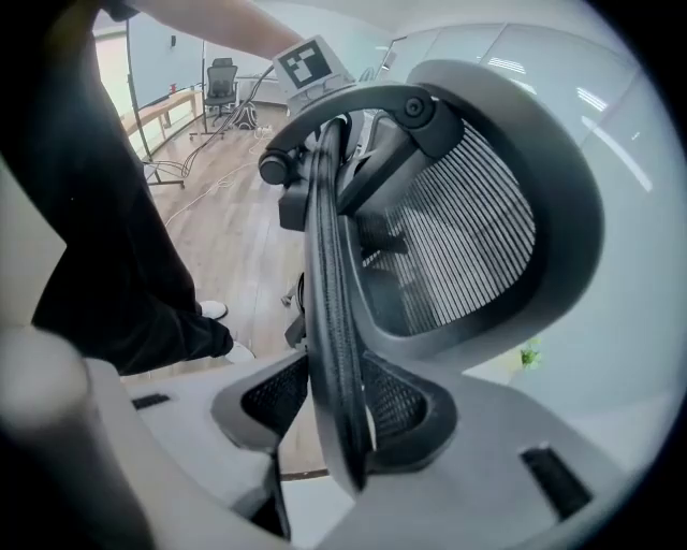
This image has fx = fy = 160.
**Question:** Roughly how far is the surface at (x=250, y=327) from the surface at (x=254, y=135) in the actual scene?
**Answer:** 261.6 centimetres

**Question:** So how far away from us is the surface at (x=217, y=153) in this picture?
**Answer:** 140.7 centimetres

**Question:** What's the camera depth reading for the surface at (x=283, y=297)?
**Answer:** 102.9 centimetres

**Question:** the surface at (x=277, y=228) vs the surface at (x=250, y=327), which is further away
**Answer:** the surface at (x=277, y=228)

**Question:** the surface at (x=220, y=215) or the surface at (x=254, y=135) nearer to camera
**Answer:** the surface at (x=220, y=215)

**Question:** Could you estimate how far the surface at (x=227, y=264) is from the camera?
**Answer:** 101.0 centimetres

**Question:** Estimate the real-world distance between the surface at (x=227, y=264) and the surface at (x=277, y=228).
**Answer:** 49.6 centimetres

